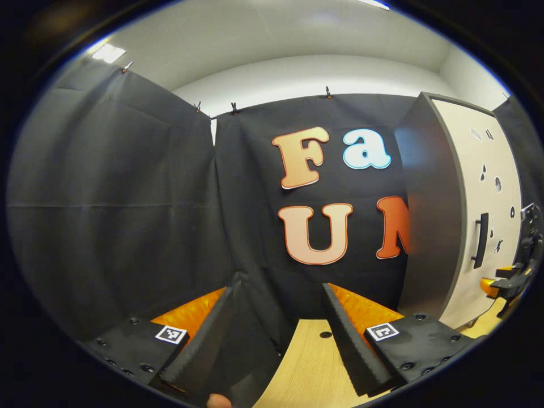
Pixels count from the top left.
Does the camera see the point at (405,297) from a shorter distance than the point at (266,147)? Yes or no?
yes
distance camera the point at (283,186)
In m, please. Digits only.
0.862
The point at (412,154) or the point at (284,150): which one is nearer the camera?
point at (412,154)
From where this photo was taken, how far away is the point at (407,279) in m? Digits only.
0.511
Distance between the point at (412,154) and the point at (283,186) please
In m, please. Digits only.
0.591
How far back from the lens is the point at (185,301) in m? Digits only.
0.542
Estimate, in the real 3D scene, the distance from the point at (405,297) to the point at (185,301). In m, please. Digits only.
0.877
